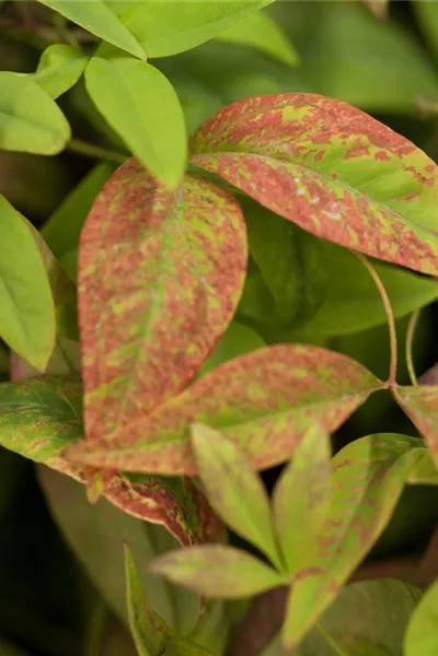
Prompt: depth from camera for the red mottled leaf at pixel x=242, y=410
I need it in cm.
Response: 19.9 centimetres, roughly.

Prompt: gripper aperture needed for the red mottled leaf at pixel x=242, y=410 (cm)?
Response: Probably around 1.7 centimetres.

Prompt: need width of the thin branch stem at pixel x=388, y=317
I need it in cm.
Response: 0.1 centimetres, roughly.

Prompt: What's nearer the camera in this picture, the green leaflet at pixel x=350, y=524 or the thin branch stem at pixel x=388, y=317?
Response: The green leaflet is closer to the camera.

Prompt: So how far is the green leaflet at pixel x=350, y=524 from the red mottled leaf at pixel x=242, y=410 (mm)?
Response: Estimated: 24 millimetres.

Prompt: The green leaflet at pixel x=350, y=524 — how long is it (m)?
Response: Probably 0.036 metres.

